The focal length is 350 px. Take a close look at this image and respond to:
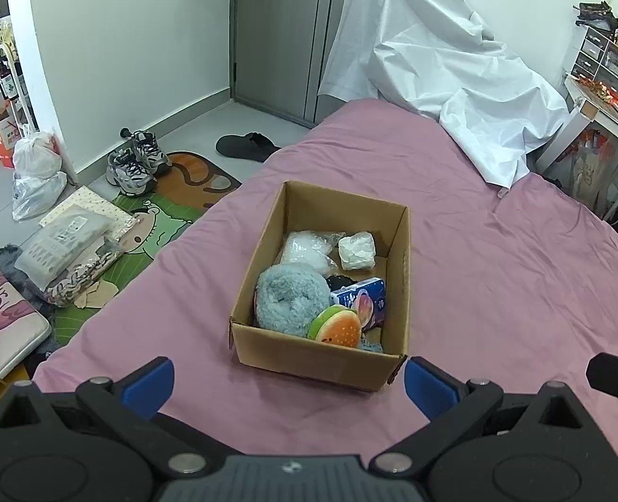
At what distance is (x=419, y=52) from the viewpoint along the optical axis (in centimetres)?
77.3

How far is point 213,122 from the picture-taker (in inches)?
60.11

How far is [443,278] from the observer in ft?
1.49

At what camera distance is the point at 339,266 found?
17.49 inches

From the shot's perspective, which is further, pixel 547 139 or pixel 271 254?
pixel 547 139

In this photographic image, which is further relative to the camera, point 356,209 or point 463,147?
point 463,147

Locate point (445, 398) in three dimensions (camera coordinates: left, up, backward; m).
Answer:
(-0.044, -0.046, -0.098)

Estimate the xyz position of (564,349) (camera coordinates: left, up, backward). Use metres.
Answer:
(-0.357, -0.127, -0.380)

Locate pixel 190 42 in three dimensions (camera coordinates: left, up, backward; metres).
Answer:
(0.496, 0.911, -1.273)

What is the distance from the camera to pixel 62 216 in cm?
99.3

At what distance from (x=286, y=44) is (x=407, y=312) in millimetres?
1429

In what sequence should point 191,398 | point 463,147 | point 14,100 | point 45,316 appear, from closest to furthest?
point 191,398, point 463,147, point 45,316, point 14,100

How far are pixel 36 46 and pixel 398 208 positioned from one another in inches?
46.19

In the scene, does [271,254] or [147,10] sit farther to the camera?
[147,10]

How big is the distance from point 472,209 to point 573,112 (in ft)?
1.37

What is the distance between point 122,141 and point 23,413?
1.44m

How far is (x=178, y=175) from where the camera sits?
4.056ft

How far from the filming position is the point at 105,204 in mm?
1071

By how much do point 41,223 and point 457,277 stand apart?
50.39 inches

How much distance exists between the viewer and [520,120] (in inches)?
28.94

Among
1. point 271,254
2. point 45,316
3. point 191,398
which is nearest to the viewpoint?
point 191,398

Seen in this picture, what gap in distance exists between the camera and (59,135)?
3.268 ft

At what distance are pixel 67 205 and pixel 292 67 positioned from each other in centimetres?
108.6
